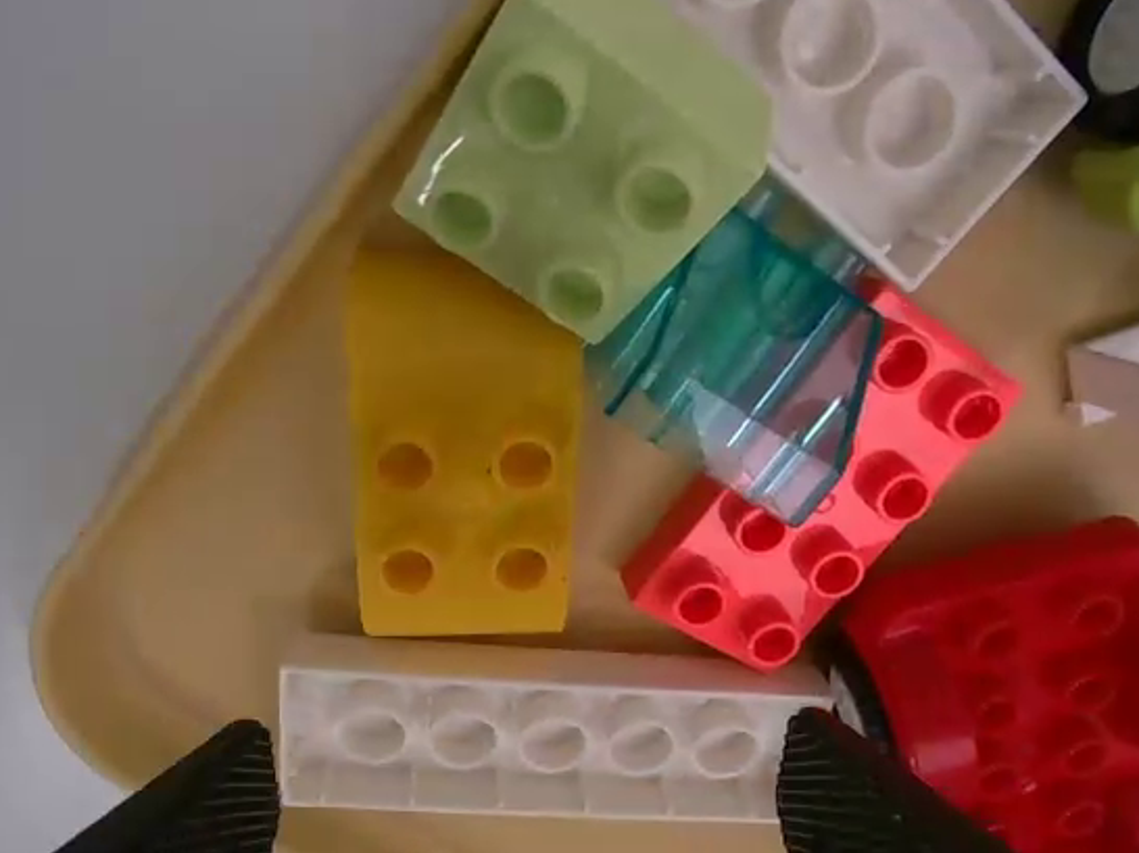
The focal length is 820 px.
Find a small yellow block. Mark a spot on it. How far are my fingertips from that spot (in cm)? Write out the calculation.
Where the fingertips would meet: at (530, 760), depth ~ 9.5 cm
Small yellow block: at (464, 378), depth ~ 11.5 cm
Ahead = object depth - fingertip depth = 11.5 - 9.5 = 2.0 cm
Right of the fingertips ~ -0.9 cm
Down from the fingertips ~ -4.7 cm
Total distance = sqrt(ahead**2 + right**2 + down**2) = sqrt(2.0**2 + (-0.9)**2 + (-4.7)**2) = 5.2 cm
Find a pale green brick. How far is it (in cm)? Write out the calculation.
Pixel: (595, 138)
Edges: (493, 277), (681, 21)
Size in pixels = sqrt((681 - 493)**2 + (277 - 21)**2) = 318 px
True size ~ 3.9 cm
Depth = focal length * true size / size in pixels = 820 * 3.9 / 318 = 10.1 cm
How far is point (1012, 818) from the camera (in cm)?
14.8
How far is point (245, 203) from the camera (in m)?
0.122
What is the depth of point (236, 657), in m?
0.154
